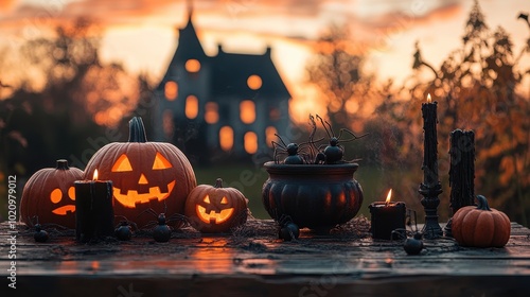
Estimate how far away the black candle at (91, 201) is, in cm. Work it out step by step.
Edge pixels: (96, 169), (98, 239)
Real size: about 34.8 cm
Apparent size = sqrt((98 - 96)^2 + (239 - 169)^2) = 70 px
Focal length: about 640 px
Depth = focal length * real size / apparent size = 640 * 34.8 / 70 = 318.2 cm
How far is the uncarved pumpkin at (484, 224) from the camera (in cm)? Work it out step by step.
Edge pixels: (451, 222), (510, 222)
Real size: about 28.0 cm
Apparent size = 510 - 451 = 59 px
Depth = focal length * real size / apparent size = 640 * 28.0 / 59 = 303.7 cm
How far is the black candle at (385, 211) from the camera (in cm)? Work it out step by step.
Edge pixels: (390, 189), (390, 239)
Real size: about 26.0 cm
Apparent size = 239 - 189 = 50 px
Depth = focal length * real size / apparent size = 640 * 26.0 / 50 = 332.8 cm
